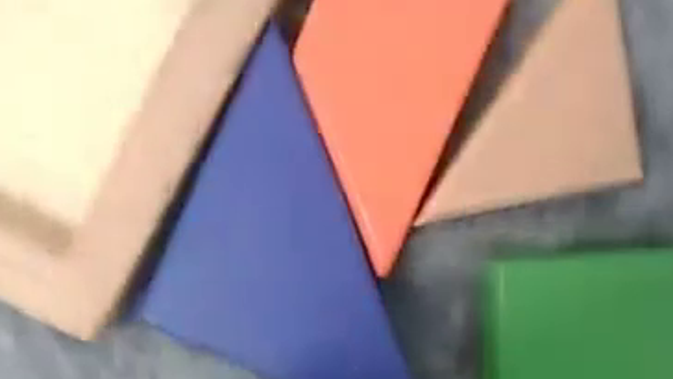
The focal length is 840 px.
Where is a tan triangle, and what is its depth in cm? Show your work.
Position in the image: (555, 135)
Opposite edges: (508, 79), (640, 170)
Span in the image = √((640 − 508)² + (170 − 79)²) = 160 px
Actual span ≈ 2.4 cm
Depth = focal length × actual span ÷ span in the image = 840 × 2.4 ÷ 160 = 12.6 cm
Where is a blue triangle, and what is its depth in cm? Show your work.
Position in the image: (263, 281)
Opposite edges: (140, 314), (356, 233)
Span in the image = √((356 − 140)² + (314 − 233)²) = 231 px
Actual span ≈ 3.5 cm
Depth = focal length × actual span ÷ span in the image = 840 × 3.5 ÷ 231 = 12.7 cm
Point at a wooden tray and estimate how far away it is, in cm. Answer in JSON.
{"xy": [0, 50], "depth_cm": 12.4}
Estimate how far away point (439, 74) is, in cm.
12.2
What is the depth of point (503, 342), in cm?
12.8
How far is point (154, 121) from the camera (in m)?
0.122
